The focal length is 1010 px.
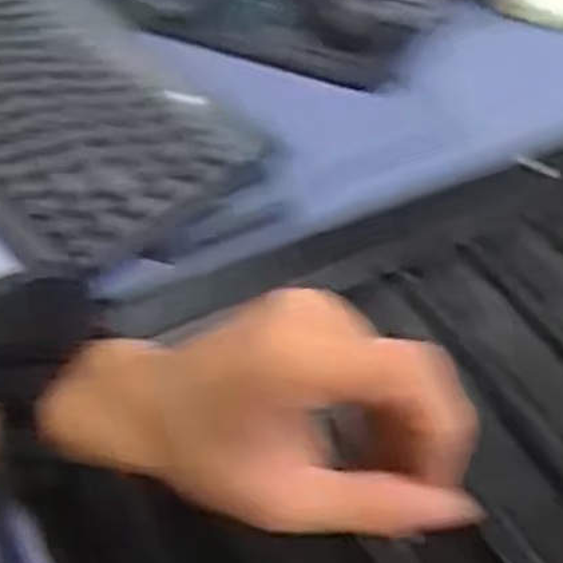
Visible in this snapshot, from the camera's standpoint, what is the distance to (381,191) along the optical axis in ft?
1.837

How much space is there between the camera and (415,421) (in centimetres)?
32.1

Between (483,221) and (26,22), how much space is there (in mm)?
299

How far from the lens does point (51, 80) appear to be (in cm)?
56.7

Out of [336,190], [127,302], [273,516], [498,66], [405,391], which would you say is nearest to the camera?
[405,391]

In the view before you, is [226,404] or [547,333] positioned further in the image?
[547,333]

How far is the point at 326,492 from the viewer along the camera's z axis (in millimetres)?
342

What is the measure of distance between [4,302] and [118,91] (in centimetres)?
22.9

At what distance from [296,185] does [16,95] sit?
167mm

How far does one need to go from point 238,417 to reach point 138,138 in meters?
0.240

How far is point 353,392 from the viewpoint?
0.321m

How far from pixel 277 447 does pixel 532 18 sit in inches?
18.86

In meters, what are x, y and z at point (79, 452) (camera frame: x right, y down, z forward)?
(-0.074, 0.063, 0.374)

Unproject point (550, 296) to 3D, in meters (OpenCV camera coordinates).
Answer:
(0.138, 0.007, 0.531)

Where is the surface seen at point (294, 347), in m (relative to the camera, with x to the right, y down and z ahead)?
(0.004, 0.021, 0.324)

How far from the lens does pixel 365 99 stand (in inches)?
24.21

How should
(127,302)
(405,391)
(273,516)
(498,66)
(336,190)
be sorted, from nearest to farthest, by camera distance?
1. (405,391)
2. (273,516)
3. (127,302)
4. (336,190)
5. (498,66)

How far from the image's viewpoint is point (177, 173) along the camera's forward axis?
20.53 inches

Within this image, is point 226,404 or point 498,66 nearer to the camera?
point 226,404

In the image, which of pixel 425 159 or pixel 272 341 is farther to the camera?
pixel 425 159

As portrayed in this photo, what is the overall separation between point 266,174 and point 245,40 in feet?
0.472

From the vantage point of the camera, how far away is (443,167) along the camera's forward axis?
1.890 ft

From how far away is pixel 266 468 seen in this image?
0.345m
